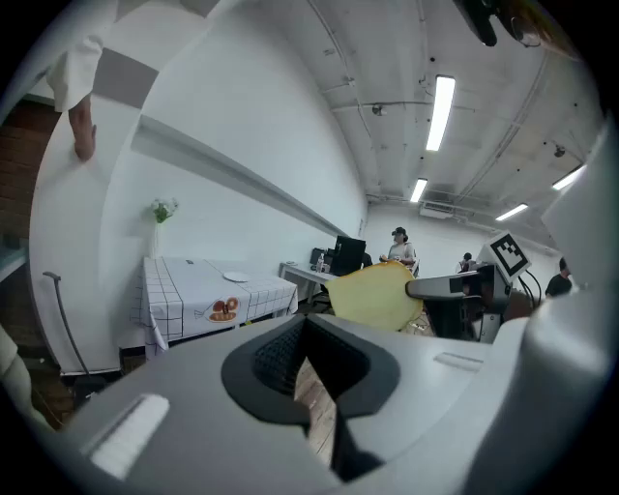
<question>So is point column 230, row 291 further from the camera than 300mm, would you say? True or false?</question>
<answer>True.</answer>
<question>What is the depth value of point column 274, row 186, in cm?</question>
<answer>Around 121.8cm.</answer>
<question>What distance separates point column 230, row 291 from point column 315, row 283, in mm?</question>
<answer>~2016mm</answer>
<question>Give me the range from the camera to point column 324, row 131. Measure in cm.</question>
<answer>About 170.4cm.</answer>
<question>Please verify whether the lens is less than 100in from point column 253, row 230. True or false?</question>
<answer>True.</answer>
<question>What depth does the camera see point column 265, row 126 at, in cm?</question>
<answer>Around 94.9cm.</answer>
